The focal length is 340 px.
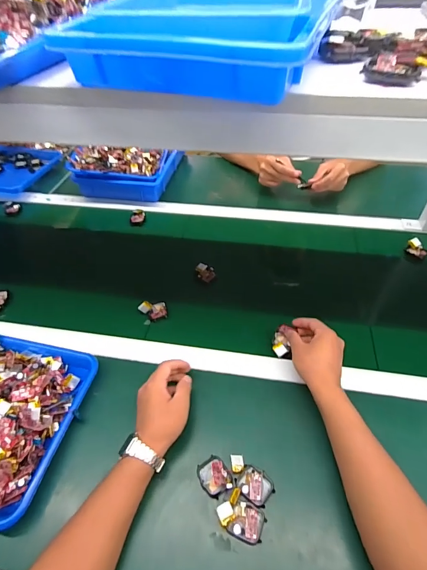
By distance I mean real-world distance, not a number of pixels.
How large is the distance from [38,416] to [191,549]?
10.81 inches

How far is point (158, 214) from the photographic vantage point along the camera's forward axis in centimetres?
85.0

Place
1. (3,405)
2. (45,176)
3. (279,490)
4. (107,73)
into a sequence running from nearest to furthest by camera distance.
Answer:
(107,73) → (279,490) → (3,405) → (45,176)

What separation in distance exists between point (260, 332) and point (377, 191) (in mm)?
541

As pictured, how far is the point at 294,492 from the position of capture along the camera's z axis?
439 mm

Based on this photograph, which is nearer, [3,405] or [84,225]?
[3,405]

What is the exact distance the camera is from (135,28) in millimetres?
273

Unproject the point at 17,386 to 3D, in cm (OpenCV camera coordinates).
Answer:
(-29.0, 14.9, 50.0)

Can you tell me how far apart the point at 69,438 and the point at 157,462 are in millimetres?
146

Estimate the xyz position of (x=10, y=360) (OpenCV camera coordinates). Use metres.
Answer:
(-0.330, 0.122, 0.551)

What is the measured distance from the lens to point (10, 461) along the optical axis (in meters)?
0.45

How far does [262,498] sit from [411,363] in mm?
329

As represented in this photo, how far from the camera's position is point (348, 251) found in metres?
0.77

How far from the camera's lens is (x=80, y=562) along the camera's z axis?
366mm

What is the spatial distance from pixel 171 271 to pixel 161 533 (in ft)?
1.81

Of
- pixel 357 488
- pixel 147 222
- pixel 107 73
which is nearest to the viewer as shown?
pixel 107 73

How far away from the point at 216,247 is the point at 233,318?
0.27 m

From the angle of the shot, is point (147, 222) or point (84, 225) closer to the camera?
point (147, 222)

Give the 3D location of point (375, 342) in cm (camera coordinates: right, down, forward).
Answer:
(28.5, 10.1, 59.6)

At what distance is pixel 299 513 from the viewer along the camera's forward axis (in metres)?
0.43

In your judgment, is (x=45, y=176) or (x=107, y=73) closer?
(x=107, y=73)

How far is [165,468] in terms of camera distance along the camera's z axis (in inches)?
18.19

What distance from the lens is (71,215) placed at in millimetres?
978
